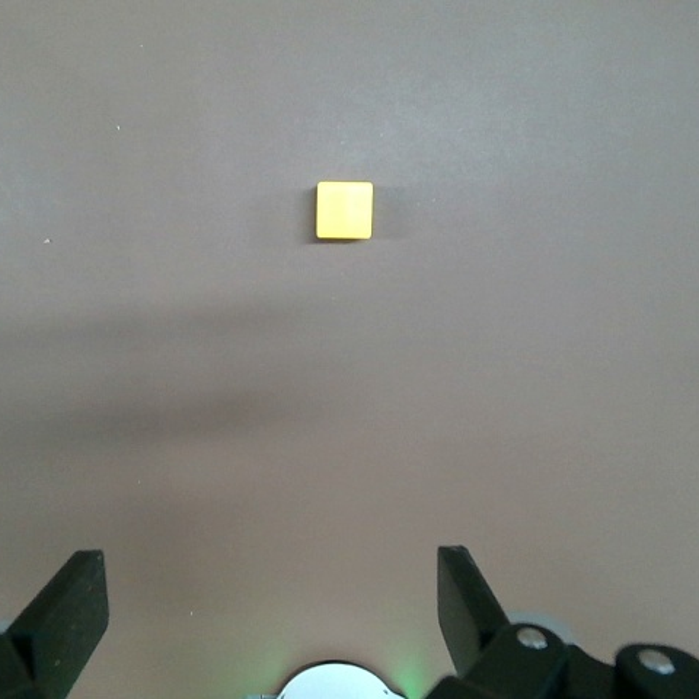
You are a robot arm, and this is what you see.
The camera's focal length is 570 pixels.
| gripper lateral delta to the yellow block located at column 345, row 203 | 5 centimeters right. |
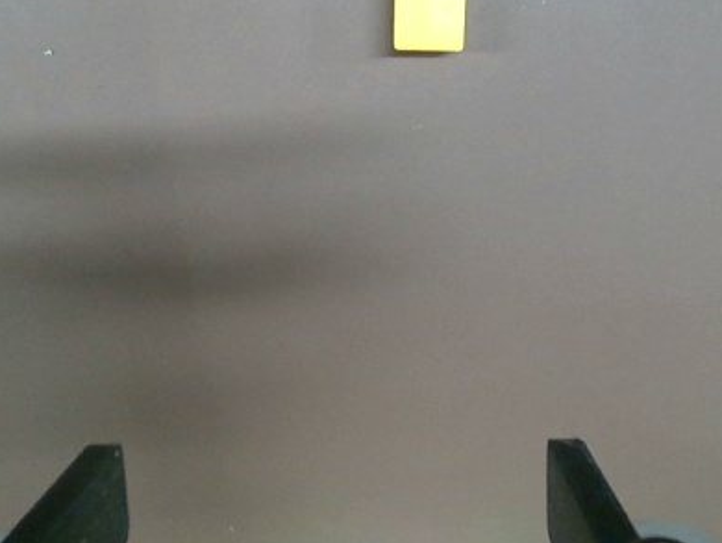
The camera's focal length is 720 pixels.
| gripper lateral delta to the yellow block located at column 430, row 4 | 5 centimeters right. |
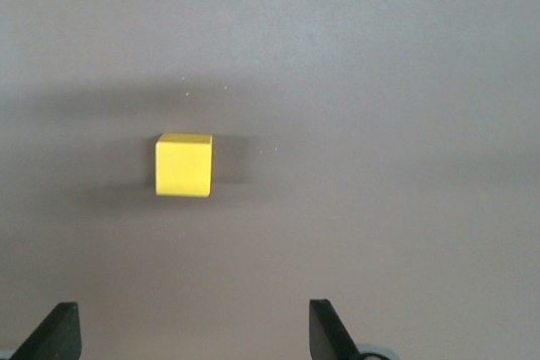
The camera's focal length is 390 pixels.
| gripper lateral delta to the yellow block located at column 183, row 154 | 2 centimeters left. |
